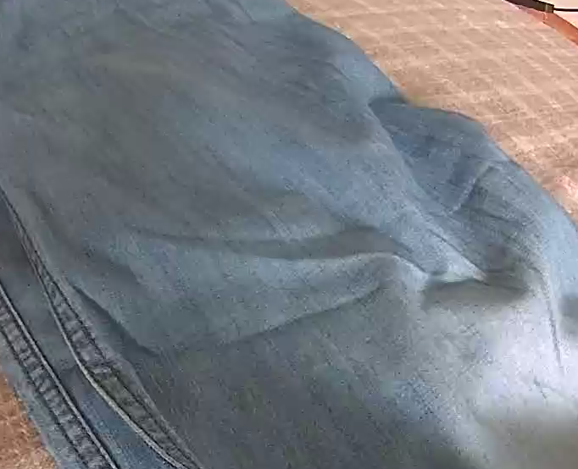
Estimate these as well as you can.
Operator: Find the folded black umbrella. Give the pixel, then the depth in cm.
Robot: Folded black umbrella not visible
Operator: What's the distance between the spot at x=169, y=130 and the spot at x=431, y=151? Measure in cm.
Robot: 12.6 cm
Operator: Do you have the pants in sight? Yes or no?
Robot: Yes
